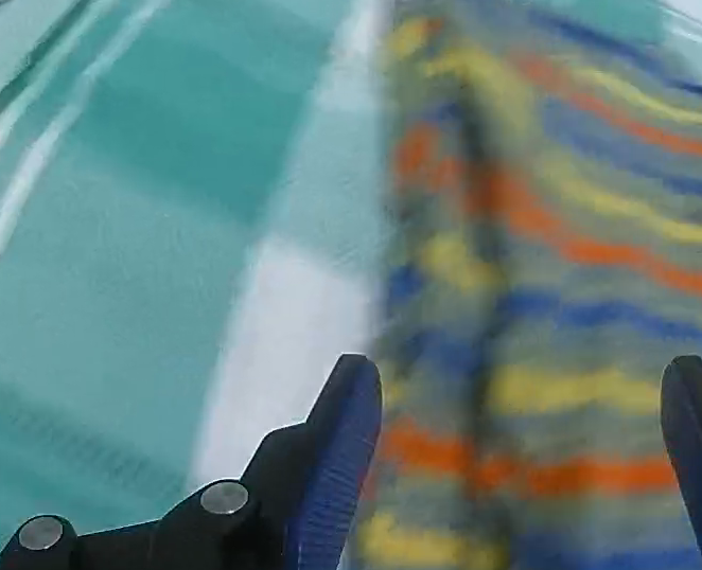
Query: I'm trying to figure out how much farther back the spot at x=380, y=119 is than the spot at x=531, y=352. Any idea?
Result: Roughly 3.6 cm.
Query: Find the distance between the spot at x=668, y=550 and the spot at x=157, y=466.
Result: Roughly 15.4 cm.
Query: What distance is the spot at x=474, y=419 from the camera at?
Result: Roughly 18.6 cm.
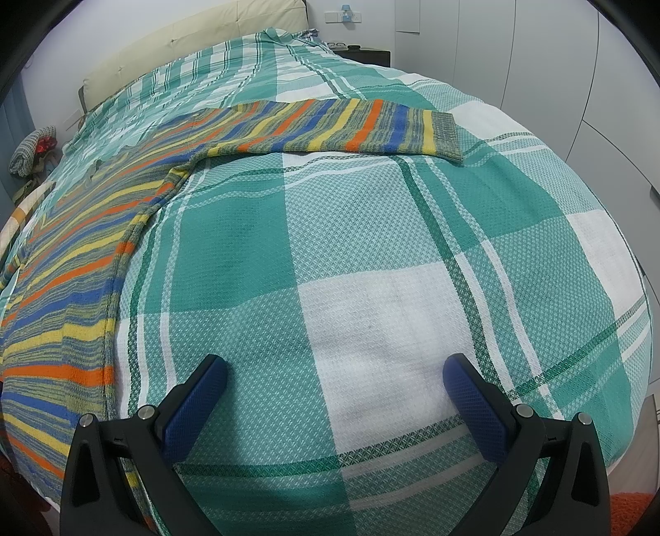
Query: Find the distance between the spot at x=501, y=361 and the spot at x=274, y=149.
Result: Roughly 19.8 cm.
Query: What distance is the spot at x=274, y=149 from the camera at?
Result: Roughly 17.4 cm.
